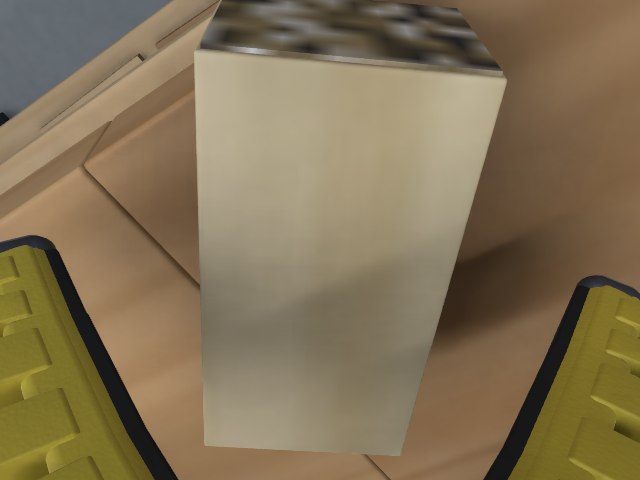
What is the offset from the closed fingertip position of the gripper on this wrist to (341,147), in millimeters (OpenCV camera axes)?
(4, -30, -19)

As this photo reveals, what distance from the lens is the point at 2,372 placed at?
0.286 feet

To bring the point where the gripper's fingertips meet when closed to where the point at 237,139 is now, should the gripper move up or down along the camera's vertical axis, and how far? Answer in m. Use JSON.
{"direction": "up", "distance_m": 0.031}

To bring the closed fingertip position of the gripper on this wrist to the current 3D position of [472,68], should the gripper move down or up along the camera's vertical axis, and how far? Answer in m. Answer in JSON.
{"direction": "up", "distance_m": 0.042}

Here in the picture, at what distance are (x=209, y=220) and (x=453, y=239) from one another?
0.046 meters

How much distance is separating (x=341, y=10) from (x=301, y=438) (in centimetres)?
10.0

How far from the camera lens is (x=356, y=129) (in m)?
0.101

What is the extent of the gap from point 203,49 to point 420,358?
0.260 feet

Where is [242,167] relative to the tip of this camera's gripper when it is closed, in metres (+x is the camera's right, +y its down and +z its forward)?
(-0.014, -0.027, -0.017)

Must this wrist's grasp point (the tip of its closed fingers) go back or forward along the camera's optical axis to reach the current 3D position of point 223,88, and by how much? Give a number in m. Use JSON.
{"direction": "back", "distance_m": 0.025}

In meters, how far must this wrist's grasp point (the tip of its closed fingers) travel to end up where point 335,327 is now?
0.007

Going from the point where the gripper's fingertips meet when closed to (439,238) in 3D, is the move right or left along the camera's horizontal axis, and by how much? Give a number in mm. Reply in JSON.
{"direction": "right", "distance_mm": 23}

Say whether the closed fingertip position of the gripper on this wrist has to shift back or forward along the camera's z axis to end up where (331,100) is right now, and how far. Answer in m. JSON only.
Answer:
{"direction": "back", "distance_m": 0.024}

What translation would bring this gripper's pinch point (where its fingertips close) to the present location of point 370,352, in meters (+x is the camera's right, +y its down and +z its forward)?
(0.011, 0.010, 0.010)

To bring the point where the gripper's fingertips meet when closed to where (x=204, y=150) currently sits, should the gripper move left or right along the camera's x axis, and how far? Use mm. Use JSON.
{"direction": "left", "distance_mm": 20}

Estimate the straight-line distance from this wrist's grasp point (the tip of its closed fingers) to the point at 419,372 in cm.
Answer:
3.0

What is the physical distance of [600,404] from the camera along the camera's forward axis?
9.4 cm

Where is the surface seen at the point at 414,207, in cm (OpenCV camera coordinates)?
(1.7, -0.6, 11.0)

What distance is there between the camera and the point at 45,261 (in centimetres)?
11.1

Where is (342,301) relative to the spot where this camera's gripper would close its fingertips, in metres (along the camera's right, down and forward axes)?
(0.005, -0.002, 0.001)
